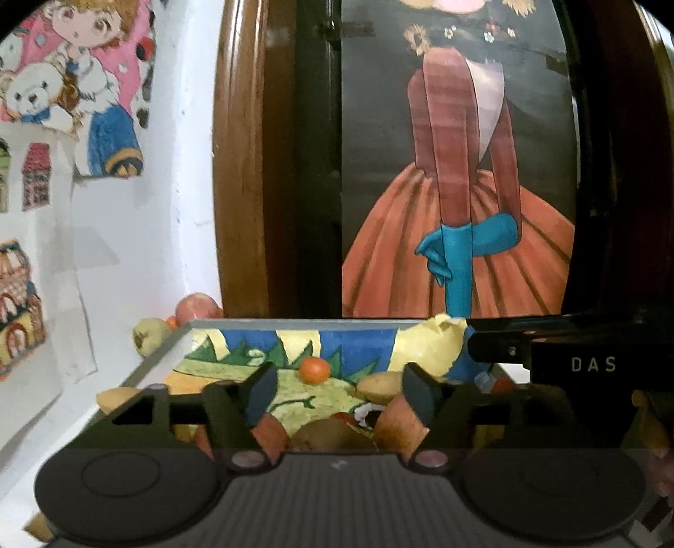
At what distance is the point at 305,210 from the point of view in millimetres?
646

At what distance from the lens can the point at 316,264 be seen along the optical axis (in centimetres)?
68.3

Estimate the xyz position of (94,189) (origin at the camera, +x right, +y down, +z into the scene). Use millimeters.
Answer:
(-273, -115, 253)

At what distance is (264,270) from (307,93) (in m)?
0.405

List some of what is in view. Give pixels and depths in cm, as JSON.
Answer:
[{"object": "small round orange fruit", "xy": [314, 370], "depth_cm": 31.3}, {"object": "pale yellow-green fruit", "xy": [147, 337], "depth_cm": 33.2}, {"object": "reddish apple", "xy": [196, 306], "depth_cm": 40.3}, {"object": "shallow grey-rimmed tray", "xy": [290, 323], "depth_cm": 39.4}]

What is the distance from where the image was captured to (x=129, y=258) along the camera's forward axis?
0.332 metres

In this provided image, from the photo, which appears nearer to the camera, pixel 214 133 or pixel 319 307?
pixel 214 133

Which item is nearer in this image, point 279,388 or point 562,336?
point 562,336

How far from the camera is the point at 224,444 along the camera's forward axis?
6.7cm

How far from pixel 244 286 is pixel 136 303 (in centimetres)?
17.2

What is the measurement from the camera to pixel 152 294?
0.386 meters

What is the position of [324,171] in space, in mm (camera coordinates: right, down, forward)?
(-33, -255, 619)

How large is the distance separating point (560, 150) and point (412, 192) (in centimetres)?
42.5

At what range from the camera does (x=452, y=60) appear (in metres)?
0.525

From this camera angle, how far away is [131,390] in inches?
7.92

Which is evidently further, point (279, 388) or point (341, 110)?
point (341, 110)

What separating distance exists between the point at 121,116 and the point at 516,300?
86.2 centimetres

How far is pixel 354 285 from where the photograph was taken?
698 millimetres
